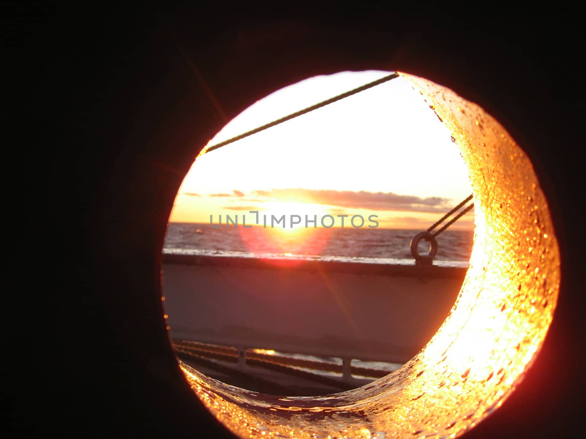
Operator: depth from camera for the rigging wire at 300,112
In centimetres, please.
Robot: 201
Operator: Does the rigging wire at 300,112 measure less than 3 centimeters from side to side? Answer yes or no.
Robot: yes
